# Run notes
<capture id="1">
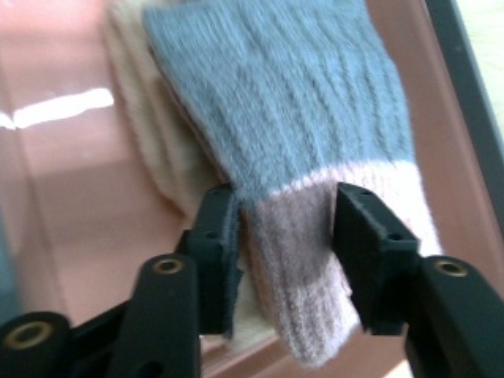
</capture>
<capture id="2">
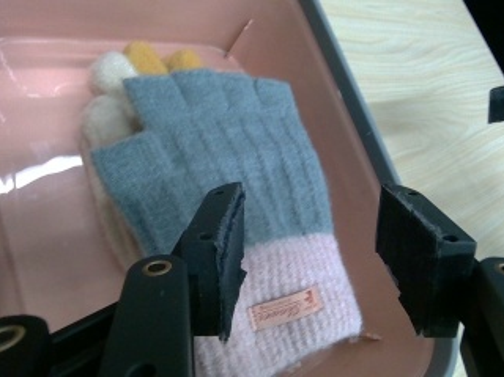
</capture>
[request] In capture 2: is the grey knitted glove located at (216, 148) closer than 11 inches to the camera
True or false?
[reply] true
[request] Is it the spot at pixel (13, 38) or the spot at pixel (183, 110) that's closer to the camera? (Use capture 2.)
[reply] the spot at pixel (183, 110)
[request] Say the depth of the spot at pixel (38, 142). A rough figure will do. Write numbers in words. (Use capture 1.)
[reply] six inches
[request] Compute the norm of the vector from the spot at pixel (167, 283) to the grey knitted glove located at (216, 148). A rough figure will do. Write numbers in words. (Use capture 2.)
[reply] four inches
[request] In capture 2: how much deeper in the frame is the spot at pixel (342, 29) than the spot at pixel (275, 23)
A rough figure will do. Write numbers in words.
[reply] five inches
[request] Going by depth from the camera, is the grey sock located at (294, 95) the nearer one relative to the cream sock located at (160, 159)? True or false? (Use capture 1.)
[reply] true
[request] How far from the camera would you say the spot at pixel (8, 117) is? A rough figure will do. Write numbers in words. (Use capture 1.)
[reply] six inches
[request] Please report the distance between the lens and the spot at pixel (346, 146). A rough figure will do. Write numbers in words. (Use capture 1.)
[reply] four inches
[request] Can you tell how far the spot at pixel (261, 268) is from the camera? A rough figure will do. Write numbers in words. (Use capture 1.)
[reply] four inches
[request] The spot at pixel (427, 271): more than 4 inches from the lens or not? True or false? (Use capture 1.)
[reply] false
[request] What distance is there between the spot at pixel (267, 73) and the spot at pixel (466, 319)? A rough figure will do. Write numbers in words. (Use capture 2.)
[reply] nine inches
